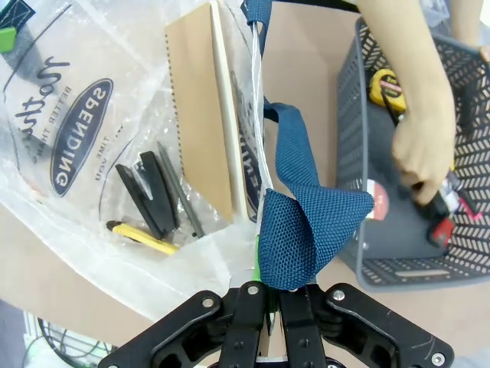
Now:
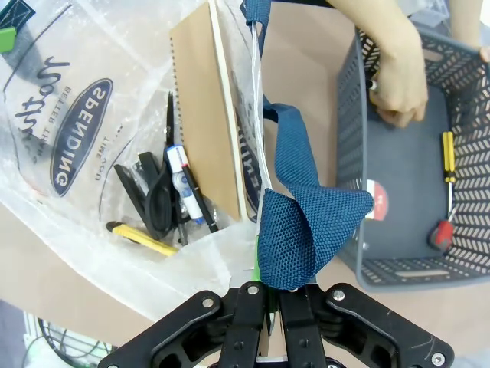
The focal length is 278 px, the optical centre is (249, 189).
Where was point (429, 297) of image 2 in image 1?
[429, 296]
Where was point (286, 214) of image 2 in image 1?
[287, 214]
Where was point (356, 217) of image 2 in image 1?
[357, 218]
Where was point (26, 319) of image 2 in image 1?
[26, 319]
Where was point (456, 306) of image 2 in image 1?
[456, 305]
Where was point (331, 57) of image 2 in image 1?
[332, 57]
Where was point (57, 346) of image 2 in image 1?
[56, 346]
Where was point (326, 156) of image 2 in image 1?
[326, 156]
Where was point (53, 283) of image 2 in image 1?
[53, 283]
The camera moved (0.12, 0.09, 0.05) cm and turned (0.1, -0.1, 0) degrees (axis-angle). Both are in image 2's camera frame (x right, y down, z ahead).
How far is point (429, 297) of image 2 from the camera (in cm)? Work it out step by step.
Match in image 1: (429, 296)
Lens distortion: too large to triangulate
Depth by eye ~ 34.2 cm
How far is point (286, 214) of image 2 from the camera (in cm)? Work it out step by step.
Match in image 1: (287, 214)
Lens distortion: small
Without the rotation = (287, 214) rotated by (-0.1, 0.1, 0) degrees = (288, 214)
Disparity in x = 288 - 286 = 2 px, too small to triangulate
Depth by eye ~ 11.5 cm
